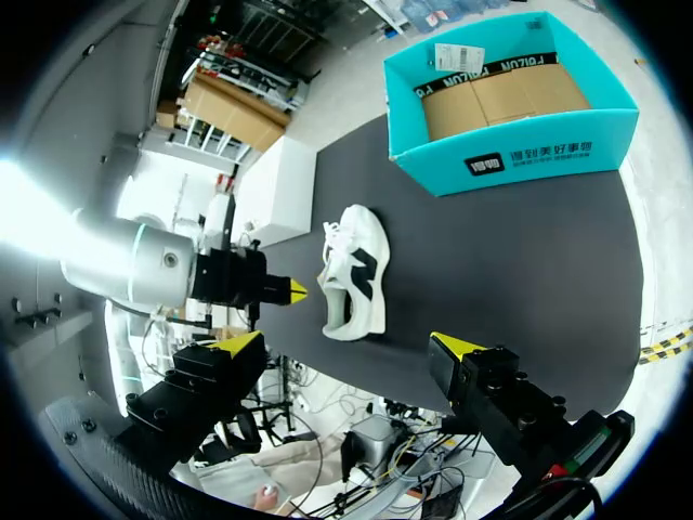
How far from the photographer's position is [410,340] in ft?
1.33

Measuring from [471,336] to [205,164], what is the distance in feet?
18.41

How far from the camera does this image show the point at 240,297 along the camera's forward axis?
9.78 inches

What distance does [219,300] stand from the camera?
0.816 ft

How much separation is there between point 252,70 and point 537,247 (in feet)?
12.41

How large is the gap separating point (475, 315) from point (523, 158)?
25.9 centimetres

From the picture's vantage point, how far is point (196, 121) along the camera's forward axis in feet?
11.05

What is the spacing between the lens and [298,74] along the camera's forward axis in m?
2.78

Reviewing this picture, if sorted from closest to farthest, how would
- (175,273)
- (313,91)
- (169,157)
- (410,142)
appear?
(175,273), (410,142), (313,91), (169,157)

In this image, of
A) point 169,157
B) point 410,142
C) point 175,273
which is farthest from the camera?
point 169,157

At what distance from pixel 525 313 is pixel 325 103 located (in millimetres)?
2924

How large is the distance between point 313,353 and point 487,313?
472 millimetres

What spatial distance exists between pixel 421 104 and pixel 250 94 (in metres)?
3.30

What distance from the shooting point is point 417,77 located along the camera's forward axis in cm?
38.8

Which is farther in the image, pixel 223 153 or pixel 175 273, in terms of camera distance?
pixel 223 153

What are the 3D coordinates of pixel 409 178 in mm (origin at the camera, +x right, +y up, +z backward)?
(136, 166, -466)

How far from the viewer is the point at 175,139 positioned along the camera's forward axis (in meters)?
3.60

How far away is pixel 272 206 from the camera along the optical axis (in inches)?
23.67

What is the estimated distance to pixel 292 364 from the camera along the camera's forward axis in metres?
1.91

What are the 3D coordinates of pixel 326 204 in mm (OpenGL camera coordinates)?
(-61, 148, -662)

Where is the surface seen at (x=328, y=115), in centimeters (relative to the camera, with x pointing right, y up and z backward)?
(-20.9, 157.4, -224.8)

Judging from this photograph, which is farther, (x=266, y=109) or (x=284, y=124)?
(x=284, y=124)

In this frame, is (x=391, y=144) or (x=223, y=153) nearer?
(x=391, y=144)
